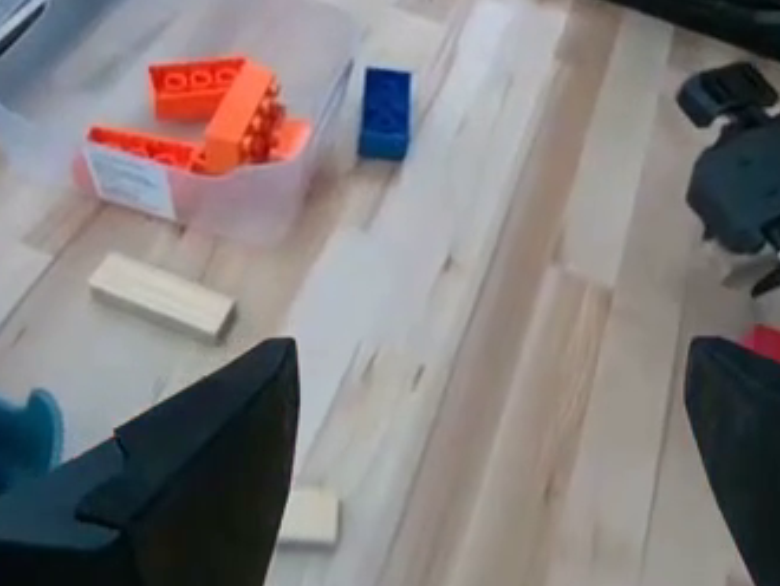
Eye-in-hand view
What advance is still needed to bring the fingertips level with the plain wood block located at <133, 284>, in m?
Answer:
0.284 metres
How far do I shift left or right to line up with the blue block located at <391, 83>, in m?
Answer:
0.032 metres to the left
To get my fingers lined up with the plain wood block located at <133, 284>, which way and how far do I move sideways, in m?
Answer:
0.167 metres to the left
How far forward along the approach axis does the blue block located at <391, 83> sit relative to the gripper's fingertips, in m?
Answer:
0.436 metres
